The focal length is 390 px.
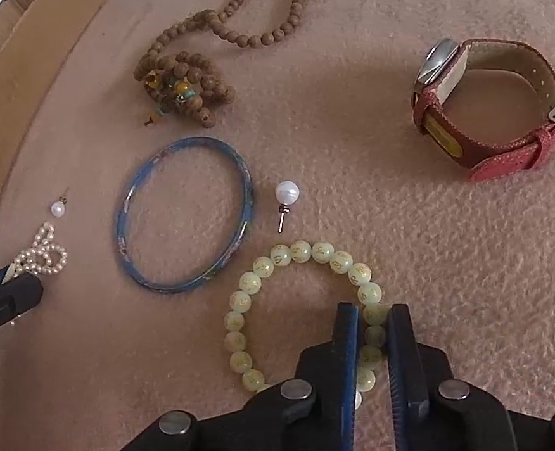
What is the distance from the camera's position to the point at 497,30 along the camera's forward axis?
147mm

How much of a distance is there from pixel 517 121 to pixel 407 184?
5.3 cm

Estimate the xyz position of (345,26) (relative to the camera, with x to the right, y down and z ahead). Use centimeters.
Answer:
(3.1, -10.0, 17.7)

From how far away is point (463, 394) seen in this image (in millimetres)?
70

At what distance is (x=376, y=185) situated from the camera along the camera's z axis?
0.454 feet

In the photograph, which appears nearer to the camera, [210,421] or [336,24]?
[210,421]

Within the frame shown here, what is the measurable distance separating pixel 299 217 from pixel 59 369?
14.0 centimetres

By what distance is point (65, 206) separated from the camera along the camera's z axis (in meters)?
0.20

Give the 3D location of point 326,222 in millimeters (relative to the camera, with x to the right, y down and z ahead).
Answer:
(18, -1, 140)

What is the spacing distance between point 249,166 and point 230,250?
1.44 inches

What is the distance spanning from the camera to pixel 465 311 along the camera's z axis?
11.2 centimetres

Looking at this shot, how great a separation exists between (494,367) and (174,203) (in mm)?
141

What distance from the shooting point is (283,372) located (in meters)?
0.12

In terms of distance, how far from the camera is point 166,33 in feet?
0.73

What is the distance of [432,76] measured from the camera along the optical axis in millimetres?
125

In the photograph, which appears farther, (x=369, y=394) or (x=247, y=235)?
(x=247, y=235)

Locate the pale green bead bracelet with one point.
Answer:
(299,298)

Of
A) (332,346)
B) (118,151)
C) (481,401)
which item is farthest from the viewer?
(118,151)
